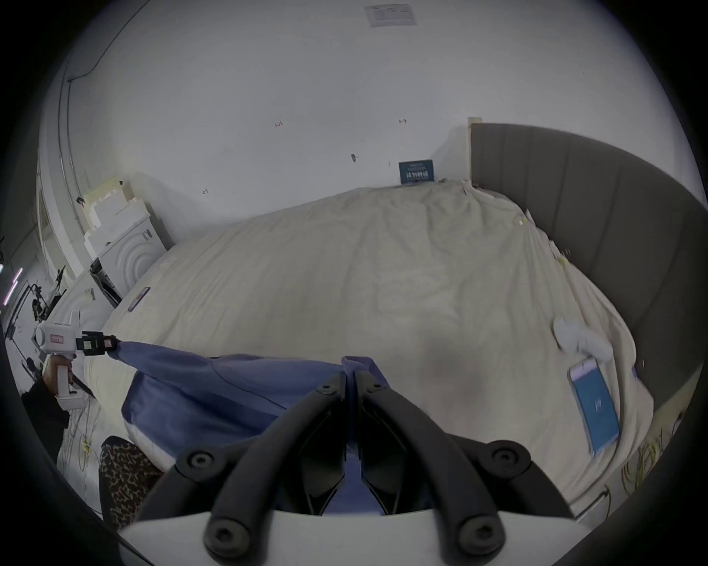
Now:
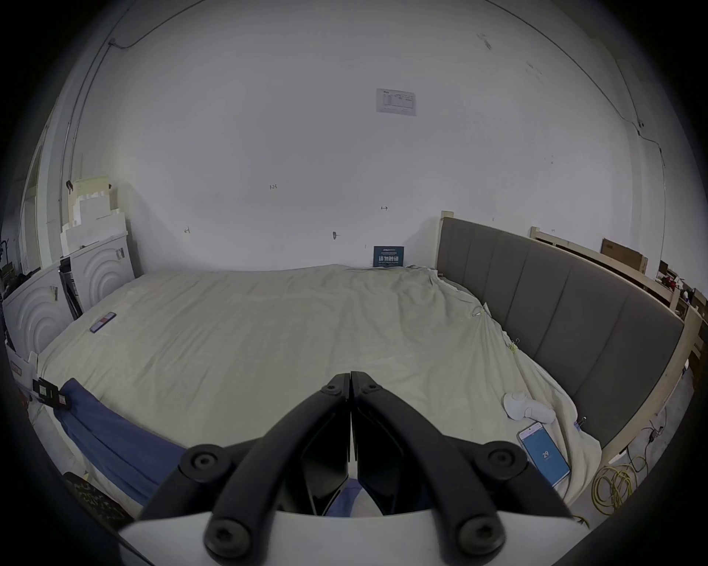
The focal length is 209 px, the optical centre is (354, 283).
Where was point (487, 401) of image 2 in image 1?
[533, 324]
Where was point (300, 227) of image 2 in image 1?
[315, 156]
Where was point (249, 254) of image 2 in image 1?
[270, 195]
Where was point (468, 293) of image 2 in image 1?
[507, 201]
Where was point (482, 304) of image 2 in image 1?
[524, 211]
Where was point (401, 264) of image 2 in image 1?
[431, 179]
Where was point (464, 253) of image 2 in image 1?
[497, 157]
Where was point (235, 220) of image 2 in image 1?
[248, 167]
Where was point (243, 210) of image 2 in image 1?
[254, 154]
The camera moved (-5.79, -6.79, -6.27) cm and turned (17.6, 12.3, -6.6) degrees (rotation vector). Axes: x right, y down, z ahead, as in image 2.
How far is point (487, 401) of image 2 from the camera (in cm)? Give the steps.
Same point in image 1: (533, 324)
Lens distortion: too large to triangulate
Estimated depth ≈ 33.9 cm
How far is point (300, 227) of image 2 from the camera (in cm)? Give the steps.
Same point in image 1: (315, 156)
Lens distortion: too large to triangulate
Estimated depth ≈ 111.5 cm
